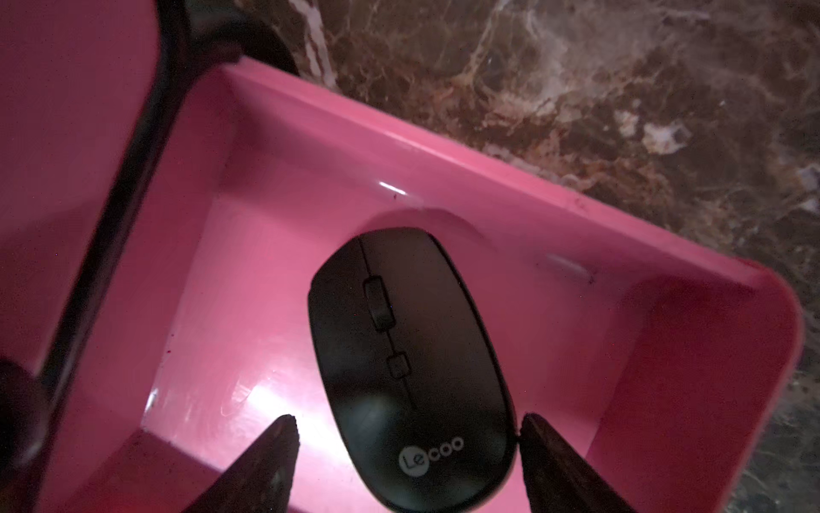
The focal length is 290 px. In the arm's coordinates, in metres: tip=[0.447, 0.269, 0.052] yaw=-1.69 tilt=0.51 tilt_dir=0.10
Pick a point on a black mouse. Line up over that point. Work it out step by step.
Black mouse: at (398, 338)
Where the gripper would land: (407, 427)
Error right in the image: about -0.002 m
Error up in the image: about 0.029 m
Image right, in the arm's axes = (cos(yaw), sin(yaw)) = (cos(-1.69), sin(-1.69)) = (-0.119, -0.993)
Image up, in the arm's axes = (-sin(yaw), cos(yaw)) = (0.993, -0.119)
Move = error right * image right + error up * image up = -0.002 * (-0.119, -0.993) + 0.029 * (0.993, -0.119) = (0.029, -0.001) m
Goal = tip + move = (0.447, 0.269) + (0.029, -0.001) = (0.476, 0.268) m
Distance to move = sqrt(0.029^2 + (-0.001)^2) = 0.029 m
Lined up before the move (within 0.02 m)? 0.029 >= 0.02, so no
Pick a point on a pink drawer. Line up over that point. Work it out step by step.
Pink drawer: at (488, 178)
Where the gripper would land: (407, 427)
Error right in the image: about 0.024 m
Error up in the image: about 0.074 m
Image right, in the arm's axes = (cos(yaw), sin(yaw)) = (cos(-1.69), sin(-1.69)) = (-0.119, -0.993)
Image up, in the arm's axes = (-sin(yaw), cos(yaw)) = (0.993, -0.119)
Move = error right * image right + error up * image up = 0.024 * (-0.119, -0.993) + 0.074 * (0.993, -0.119) = (0.071, -0.033) m
Goal = tip + move = (0.447, 0.269) + (0.071, -0.033) = (0.518, 0.236) m
Distance to move = sqrt(0.071^2 + (-0.033)^2) = 0.078 m
Lined up before the move (within 0.02 m)? 0.078 >= 0.02, so no
